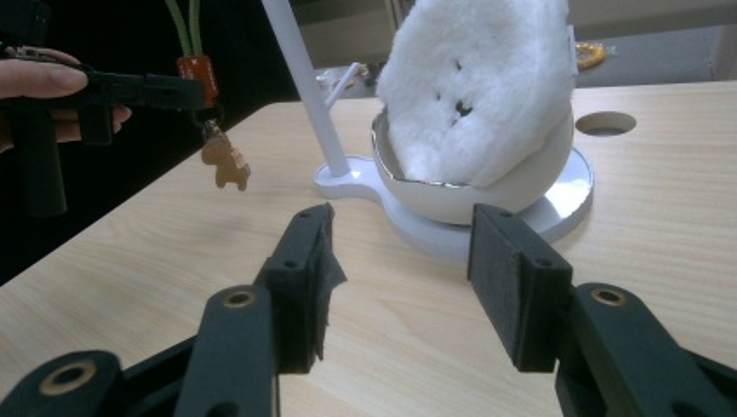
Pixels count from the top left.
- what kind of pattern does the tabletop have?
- light wood grain
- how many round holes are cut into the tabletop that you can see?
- just one
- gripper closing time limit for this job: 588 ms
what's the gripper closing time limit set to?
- the gripper closing time limit is 588 ms.
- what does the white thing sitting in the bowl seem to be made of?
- fluffy plush fabric
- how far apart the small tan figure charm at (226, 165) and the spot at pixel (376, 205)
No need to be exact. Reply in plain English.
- In the real scene, the small tan figure charm at (226, 165) and the spot at pixel (376, 205) are separated by 14 cm, point to point.
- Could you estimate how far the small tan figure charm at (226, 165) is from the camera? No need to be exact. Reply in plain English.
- Along the camera's viewing axis, the small tan figure charm at (226, 165) is 33 cm out.
